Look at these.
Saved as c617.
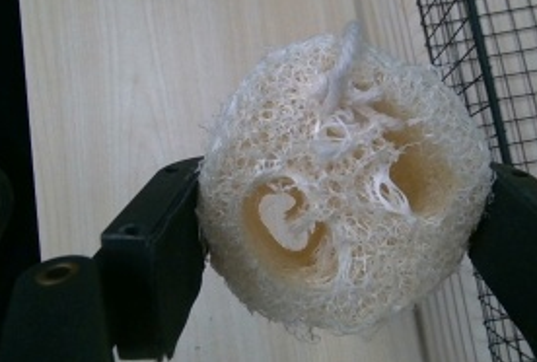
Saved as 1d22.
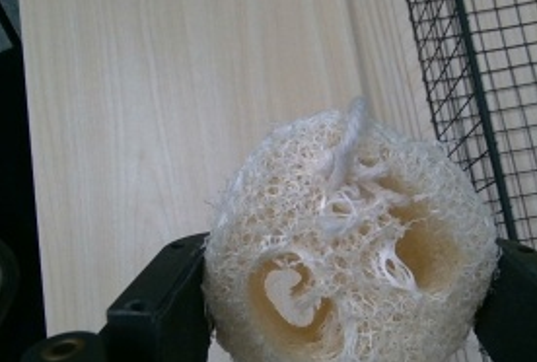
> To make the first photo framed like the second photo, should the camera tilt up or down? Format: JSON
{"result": "up"}
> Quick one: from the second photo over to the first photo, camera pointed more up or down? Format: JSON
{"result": "down"}
